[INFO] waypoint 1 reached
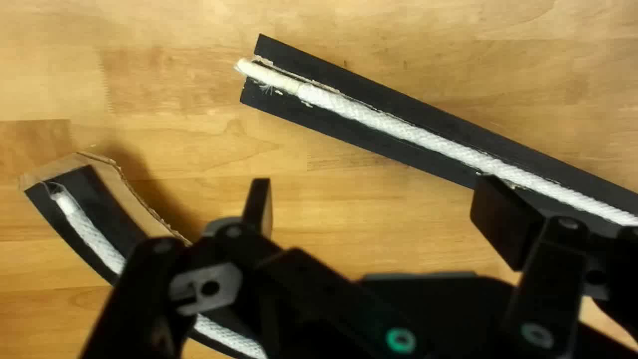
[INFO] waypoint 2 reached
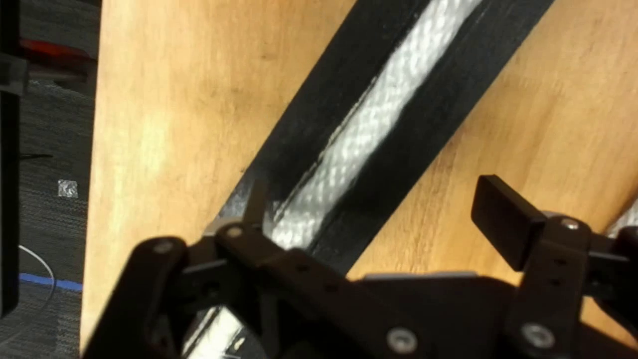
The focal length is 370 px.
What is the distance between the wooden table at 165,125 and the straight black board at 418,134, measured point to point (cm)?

16.0

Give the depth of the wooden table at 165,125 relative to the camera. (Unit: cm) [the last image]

23.1

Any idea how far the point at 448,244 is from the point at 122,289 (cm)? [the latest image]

19.4

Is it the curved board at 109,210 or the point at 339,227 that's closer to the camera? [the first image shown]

curved board at 109,210

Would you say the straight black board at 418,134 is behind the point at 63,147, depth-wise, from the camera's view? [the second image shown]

No.

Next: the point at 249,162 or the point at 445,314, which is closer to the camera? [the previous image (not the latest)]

point at 445,314

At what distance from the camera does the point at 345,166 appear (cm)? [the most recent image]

15.8

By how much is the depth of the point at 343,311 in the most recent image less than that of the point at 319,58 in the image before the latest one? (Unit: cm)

30.2

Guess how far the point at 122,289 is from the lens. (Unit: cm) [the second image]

8.6

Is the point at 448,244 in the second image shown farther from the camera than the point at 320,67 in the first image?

No.

